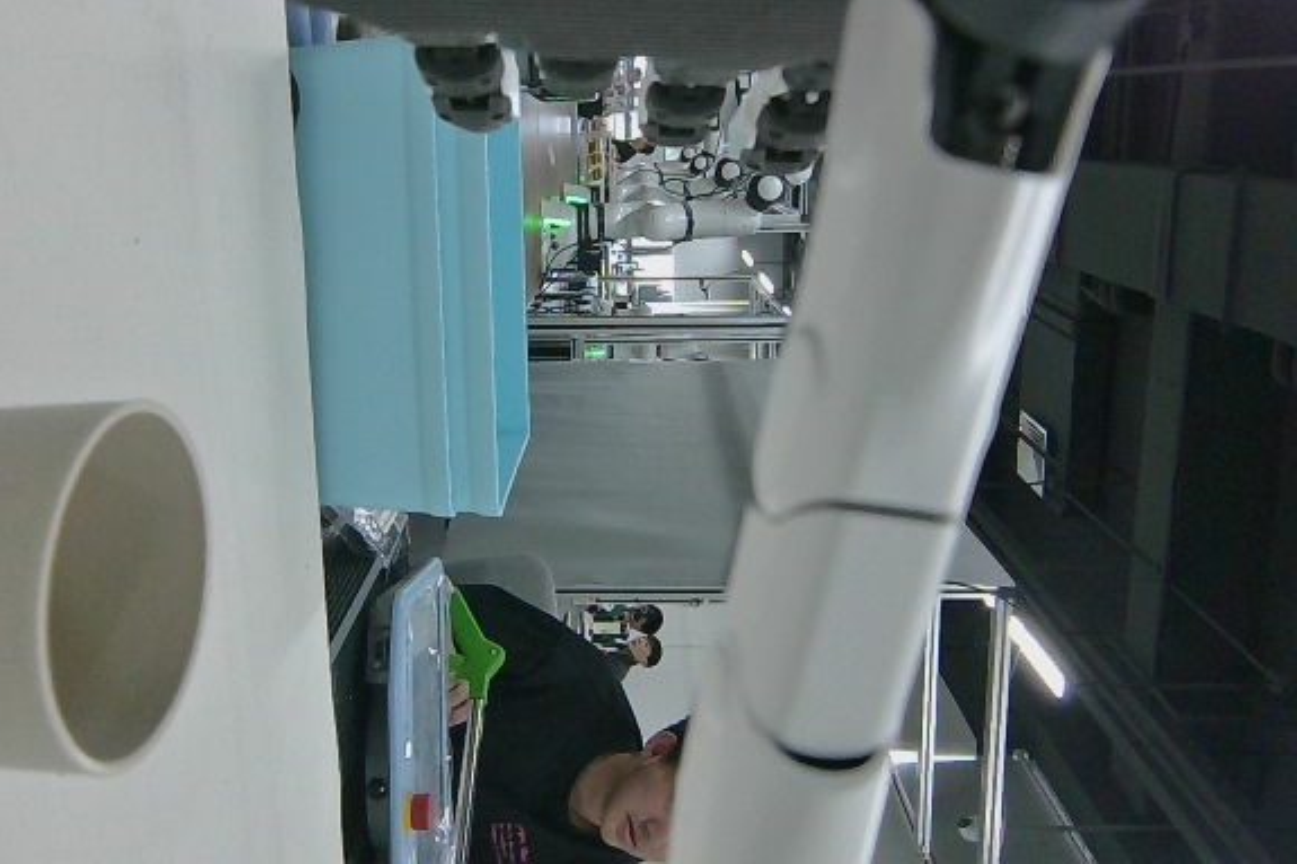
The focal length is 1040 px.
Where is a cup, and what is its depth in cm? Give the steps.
Position in the image: (30, 538)
Opposite edges: (29, 409), (29, 768)
Apparent size = 768 - 409 = 359 px
Actual size ≈ 7.3 cm
Depth = focal length * actual size / apparent size = 1040 * 7.3 / 359 = 21.1 cm
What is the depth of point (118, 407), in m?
0.231
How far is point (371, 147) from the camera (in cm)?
65.6
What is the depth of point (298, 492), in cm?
64.9
